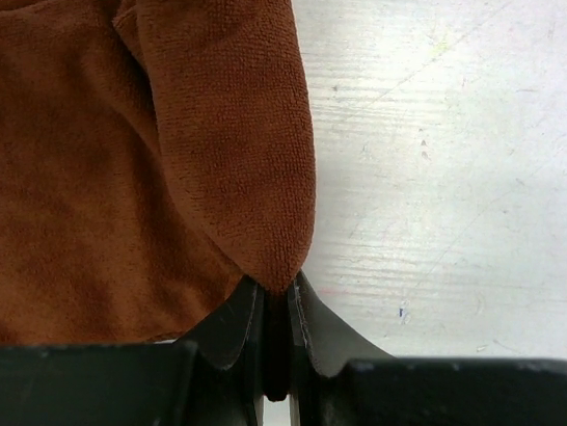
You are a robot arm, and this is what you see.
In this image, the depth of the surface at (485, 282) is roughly 18.7cm.
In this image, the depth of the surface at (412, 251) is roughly 18.5cm.
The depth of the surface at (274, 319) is 11.5cm.
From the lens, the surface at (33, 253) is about 16.3cm away.
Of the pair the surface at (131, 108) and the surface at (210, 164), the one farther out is the surface at (131, 108).
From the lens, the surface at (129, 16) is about 14.3cm away.
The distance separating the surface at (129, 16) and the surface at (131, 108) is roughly 3.1cm.
